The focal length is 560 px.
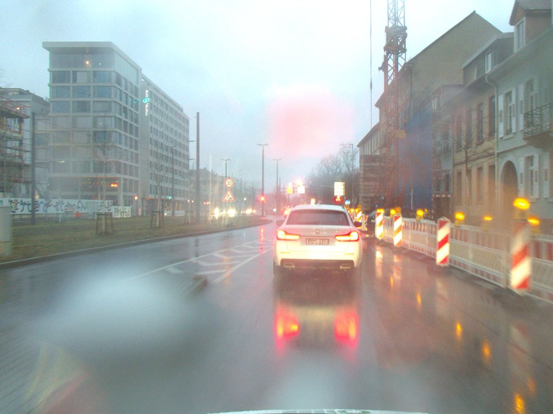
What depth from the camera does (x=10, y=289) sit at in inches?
554

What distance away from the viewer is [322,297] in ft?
33.8

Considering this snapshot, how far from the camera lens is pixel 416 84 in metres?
54.3

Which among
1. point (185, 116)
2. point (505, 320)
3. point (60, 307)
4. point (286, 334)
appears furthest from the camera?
point (185, 116)

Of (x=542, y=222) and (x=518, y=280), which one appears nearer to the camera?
(x=542, y=222)

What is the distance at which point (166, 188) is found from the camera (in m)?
33.3

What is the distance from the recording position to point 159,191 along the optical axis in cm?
3652

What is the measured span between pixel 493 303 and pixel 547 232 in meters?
1.40

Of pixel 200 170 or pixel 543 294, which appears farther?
pixel 200 170

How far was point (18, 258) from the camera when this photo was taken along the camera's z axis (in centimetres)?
1365

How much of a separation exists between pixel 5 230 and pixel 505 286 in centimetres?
1156

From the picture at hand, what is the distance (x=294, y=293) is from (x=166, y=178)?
958 inches

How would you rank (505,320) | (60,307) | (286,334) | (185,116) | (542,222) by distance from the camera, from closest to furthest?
(60,307) → (542,222) → (505,320) → (286,334) → (185,116)

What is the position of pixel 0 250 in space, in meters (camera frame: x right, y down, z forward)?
(-6.74, 1.01, 13.93)

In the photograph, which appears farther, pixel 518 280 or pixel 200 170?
pixel 200 170

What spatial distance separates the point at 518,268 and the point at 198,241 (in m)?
26.6

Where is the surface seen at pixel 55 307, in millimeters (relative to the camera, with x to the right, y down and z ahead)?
(-2885, 1254, 7413)

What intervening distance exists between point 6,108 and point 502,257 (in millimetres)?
15019

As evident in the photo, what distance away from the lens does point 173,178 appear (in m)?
33.5

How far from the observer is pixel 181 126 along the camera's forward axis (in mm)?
33238

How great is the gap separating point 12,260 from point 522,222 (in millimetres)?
10794

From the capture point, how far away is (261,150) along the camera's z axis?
3385cm

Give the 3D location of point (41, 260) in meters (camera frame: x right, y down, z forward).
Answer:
(-5.63, 1.22, 13.61)
